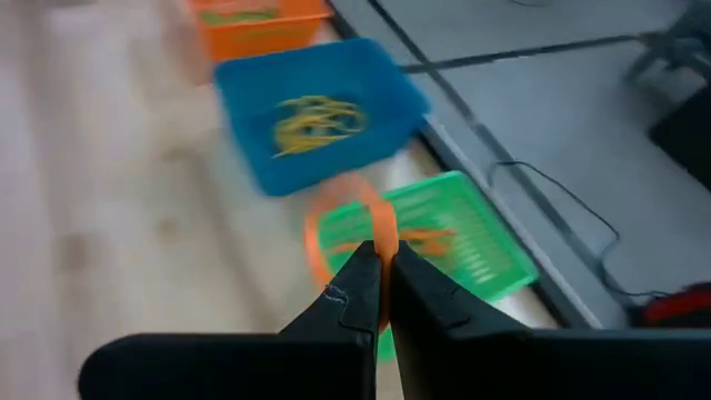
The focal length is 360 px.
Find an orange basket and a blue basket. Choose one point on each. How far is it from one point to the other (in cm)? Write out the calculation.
Orange basket: at (236, 39), depth ≈ 40.0 cm
Blue basket: at (347, 71), depth ≈ 42.4 cm
Difference in the image plane ≈ 12.6 cm
Depth difference = 42.4 − 40.0 = 2.4 cm
Total distance = √(difference in the image plane² + depth difference²) = √(12.6² + 2.4²) = 12.8 cm
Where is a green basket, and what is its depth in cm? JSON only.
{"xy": [440, 203], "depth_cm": 34.6}
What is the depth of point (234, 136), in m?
0.348
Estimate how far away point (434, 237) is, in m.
0.333
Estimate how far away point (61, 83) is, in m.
0.357
